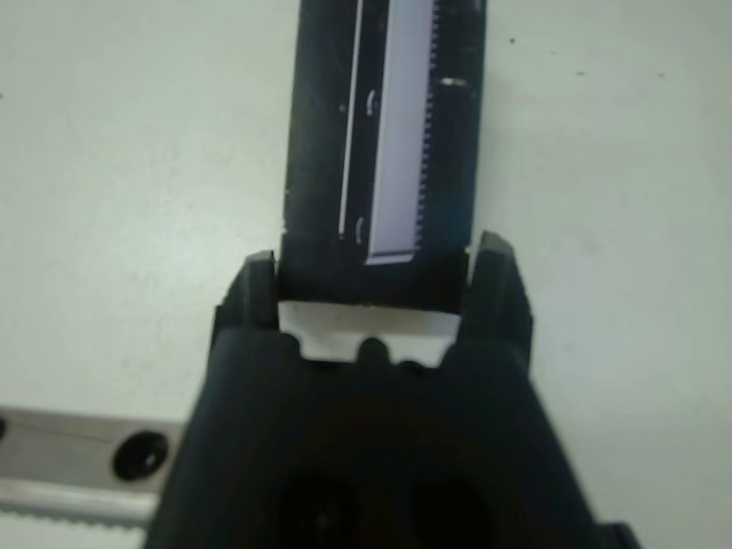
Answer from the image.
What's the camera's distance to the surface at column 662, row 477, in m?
0.129 m
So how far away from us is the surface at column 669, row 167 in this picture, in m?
0.151 m
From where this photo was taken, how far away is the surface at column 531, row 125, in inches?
6.1 in
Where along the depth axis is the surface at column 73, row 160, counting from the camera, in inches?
6.1 in
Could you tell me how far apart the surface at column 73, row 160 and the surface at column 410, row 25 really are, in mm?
157 mm
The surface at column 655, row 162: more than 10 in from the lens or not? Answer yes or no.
no
